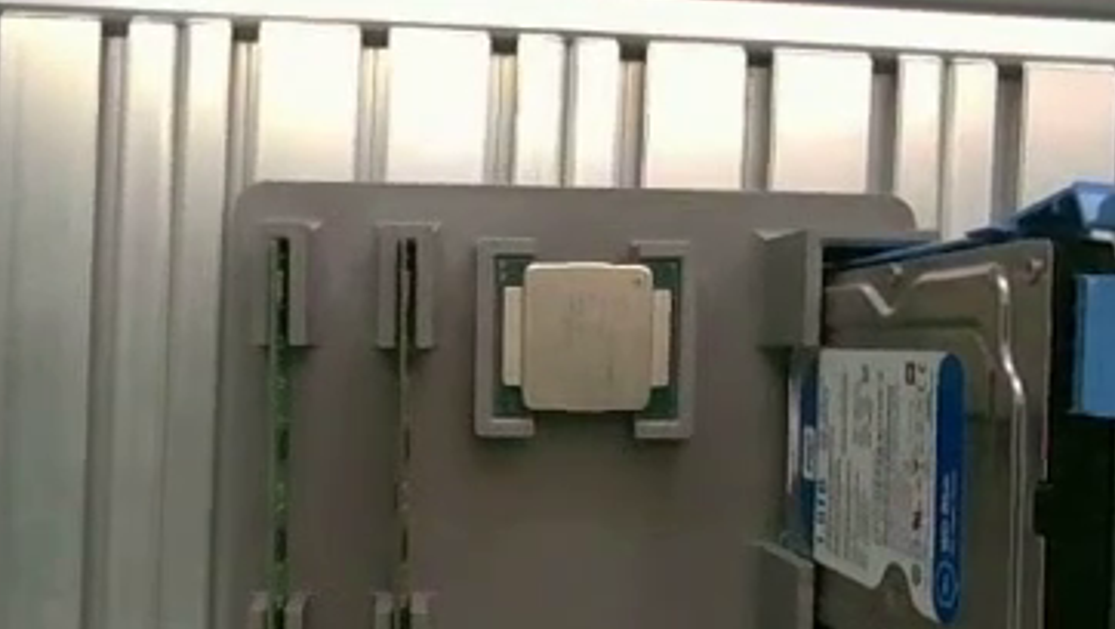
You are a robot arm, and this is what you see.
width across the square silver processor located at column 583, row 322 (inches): 1.9
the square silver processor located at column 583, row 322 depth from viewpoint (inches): 14.0
